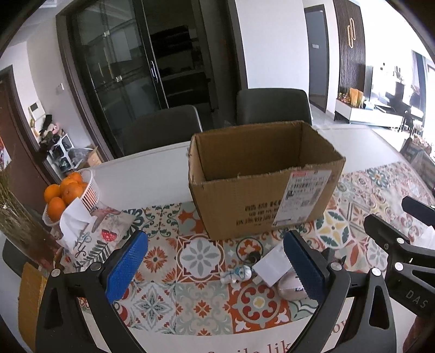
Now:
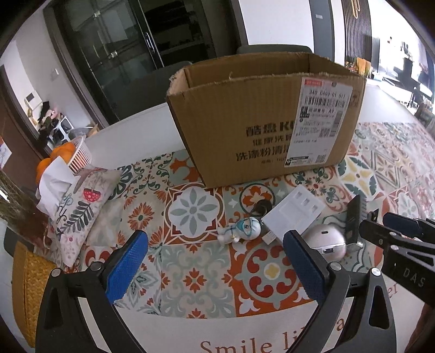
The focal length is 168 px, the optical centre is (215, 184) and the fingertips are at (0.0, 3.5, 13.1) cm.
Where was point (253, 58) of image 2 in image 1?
[254, 128]
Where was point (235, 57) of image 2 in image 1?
[239, 128]
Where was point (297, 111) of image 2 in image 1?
[284, 194]
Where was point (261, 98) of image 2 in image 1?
[259, 189]
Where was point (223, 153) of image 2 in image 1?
[226, 221]
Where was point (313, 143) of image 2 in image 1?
[295, 210]
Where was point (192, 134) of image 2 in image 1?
[206, 210]
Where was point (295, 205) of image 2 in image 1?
[277, 257]
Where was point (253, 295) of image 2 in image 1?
[246, 318]
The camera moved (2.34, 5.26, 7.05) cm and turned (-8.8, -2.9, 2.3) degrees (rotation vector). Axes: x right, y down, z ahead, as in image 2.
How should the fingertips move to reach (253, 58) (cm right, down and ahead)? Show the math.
Same point in image 1: (254, 128)
Lens distortion: too large to triangulate
Depth ≈ 21.4 cm
Right of the camera ≈ 6.3 cm
Down from the camera ≈ -21.0 cm
Offset = (right, down, depth) - fingertips = (6.3, -21.0, 21.4) - (0.0, 3.5, 13.1) = (6.3, -24.5, 8.3) cm
Is that point where the fingertips would close? no
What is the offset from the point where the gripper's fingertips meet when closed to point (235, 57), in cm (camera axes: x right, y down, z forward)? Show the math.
Same point in image 1: (239, 128)
Lens distortion: too large to triangulate
Depth ≈ 21.5 cm
Right of the camera ≈ 3.2 cm
Down from the camera ≈ -20.9 cm
Offset = (right, down, depth) - fingertips = (3.2, -20.9, 21.5) - (0.0, 3.5, 13.1) = (3.2, -24.4, 8.4) cm
Is that point where the fingertips would close? no
